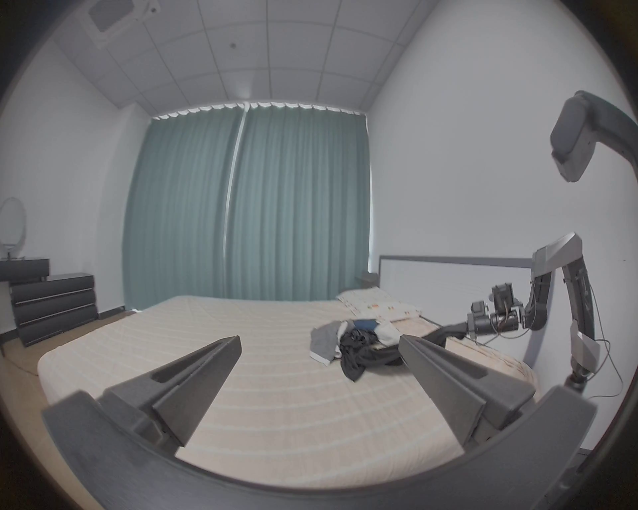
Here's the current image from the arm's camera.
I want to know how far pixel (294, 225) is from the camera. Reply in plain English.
About 1.93m.
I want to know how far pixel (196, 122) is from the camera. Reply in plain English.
About 1.70m.
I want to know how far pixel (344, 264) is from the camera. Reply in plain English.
About 2.04m.
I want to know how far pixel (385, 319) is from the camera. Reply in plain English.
About 1.06m.
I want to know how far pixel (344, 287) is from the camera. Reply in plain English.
About 2.05m.
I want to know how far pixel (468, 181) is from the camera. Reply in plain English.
About 0.72m.
